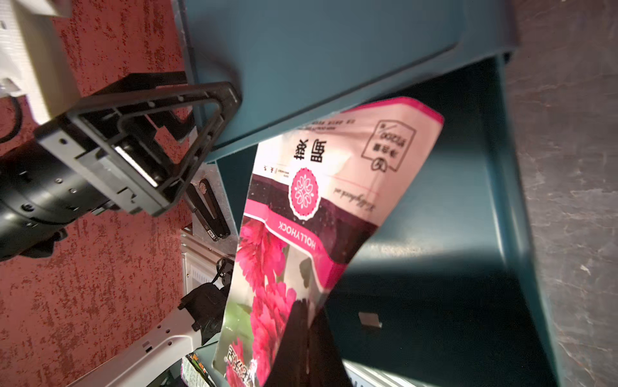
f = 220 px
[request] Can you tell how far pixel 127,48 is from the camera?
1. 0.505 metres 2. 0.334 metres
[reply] 1. 0.505 metres
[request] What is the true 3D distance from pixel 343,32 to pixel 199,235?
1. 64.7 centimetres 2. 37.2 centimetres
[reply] 1. 64.7 centimetres
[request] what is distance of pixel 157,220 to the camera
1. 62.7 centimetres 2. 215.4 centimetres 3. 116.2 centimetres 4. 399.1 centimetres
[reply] 1. 62.7 centimetres
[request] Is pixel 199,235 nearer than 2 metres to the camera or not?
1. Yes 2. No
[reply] 1. Yes
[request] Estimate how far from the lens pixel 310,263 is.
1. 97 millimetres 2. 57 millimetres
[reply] 1. 97 millimetres
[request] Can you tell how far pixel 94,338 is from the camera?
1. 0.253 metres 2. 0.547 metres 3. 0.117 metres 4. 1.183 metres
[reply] 2. 0.547 metres
